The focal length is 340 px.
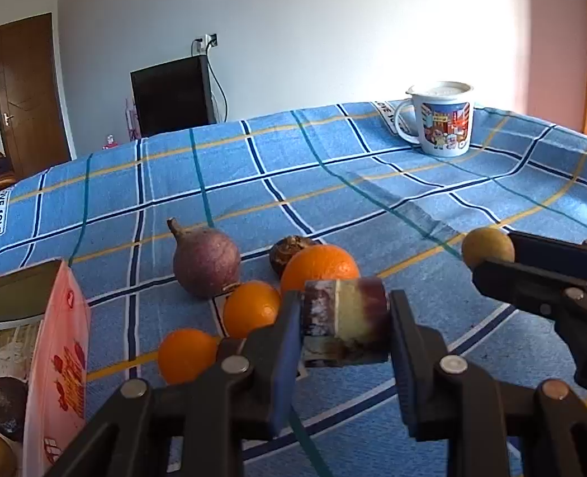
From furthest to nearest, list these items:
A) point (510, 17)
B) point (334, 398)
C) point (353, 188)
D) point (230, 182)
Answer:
point (510, 17)
point (230, 182)
point (353, 188)
point (334, 398)

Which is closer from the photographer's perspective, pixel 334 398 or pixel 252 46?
pixel 334 398

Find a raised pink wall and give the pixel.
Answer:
[66, 362]

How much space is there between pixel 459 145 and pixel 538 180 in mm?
133

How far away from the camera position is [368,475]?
0.380 ft

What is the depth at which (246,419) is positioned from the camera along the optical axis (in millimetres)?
71

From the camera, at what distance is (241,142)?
1.473 ft

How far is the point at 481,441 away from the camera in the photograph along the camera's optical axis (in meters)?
0.051

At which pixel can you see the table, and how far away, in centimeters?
(410, 178), 37.6 centimeters

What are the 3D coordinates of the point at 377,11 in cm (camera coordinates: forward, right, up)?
(102.2, 28.0, 82.9)

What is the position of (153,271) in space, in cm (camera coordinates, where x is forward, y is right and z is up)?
(26.7, -11.7, -2.8)

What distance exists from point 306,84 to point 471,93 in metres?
1.093

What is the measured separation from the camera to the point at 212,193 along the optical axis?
39.1 cm

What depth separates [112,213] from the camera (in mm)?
368

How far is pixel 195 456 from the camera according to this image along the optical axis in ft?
0.181

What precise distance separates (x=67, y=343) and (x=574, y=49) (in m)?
1.234

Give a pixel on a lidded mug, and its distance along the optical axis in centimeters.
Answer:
(440, 119), 40.8 centimeters

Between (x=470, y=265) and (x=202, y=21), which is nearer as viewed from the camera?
(x=470, y=265)

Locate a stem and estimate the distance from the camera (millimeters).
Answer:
(175, 227), 221 millimeters

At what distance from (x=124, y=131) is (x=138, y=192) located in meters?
2.611

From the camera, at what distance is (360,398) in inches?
5.96
